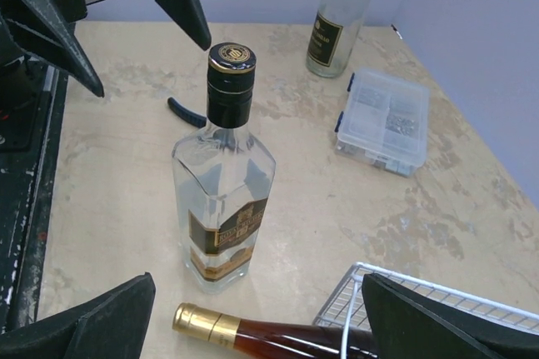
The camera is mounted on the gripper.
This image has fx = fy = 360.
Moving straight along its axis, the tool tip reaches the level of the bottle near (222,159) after 124 mm.
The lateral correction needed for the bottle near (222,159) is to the left.
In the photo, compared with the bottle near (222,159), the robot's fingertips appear lower.
